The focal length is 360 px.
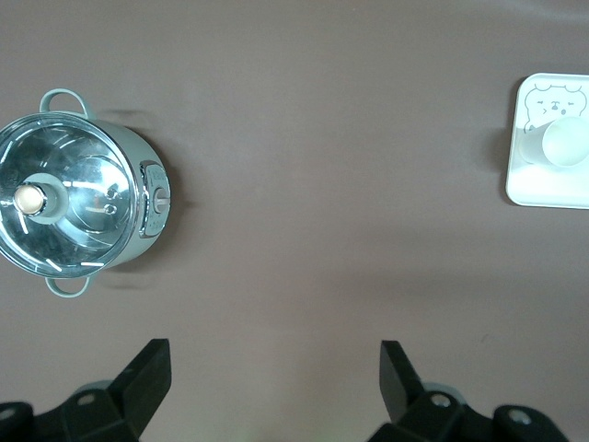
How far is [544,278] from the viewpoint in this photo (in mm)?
639

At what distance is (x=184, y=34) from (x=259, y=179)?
0.278 meters

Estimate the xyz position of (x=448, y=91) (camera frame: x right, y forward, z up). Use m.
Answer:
(0.259, 0.606, 0.228)

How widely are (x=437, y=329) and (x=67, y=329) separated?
2.309 ft

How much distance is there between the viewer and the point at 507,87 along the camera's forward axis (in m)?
0.602

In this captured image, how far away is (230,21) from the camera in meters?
0.604

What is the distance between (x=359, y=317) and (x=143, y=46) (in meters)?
0.616

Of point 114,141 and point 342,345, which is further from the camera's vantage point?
point 342,345

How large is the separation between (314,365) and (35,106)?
0.693m

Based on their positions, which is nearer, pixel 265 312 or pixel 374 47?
pixel 374 47

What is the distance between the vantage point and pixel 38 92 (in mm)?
629

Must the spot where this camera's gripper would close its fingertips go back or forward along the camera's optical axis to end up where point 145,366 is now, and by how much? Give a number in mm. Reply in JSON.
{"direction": "back", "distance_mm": 38}

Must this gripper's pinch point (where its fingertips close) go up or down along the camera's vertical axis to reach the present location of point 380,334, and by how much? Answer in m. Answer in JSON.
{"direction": "down", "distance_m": 0.142}

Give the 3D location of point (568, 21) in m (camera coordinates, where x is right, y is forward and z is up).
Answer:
(0.447, 0.587, 0.336)

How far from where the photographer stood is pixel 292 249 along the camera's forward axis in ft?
2.128

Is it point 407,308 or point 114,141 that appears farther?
point 407,308

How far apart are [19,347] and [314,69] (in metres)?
0.766

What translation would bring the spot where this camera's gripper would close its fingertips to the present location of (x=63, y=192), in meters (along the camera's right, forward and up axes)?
(-0.313, 0.323, 0.106)

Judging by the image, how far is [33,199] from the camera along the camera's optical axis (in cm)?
46.2

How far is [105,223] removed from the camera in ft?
1.870

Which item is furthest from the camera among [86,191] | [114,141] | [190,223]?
[190,223]

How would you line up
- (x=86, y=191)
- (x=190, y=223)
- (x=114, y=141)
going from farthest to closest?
1. (x=190, y=223)
2. (x=86, y=191)
3. (x=114, y=141)

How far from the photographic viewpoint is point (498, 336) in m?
0.655

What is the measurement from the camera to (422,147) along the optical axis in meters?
0.619

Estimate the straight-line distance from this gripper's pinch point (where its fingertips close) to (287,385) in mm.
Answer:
572

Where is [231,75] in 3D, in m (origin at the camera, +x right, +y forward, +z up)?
(-0.114, 0.615, 0.258)

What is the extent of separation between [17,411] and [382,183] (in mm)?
591
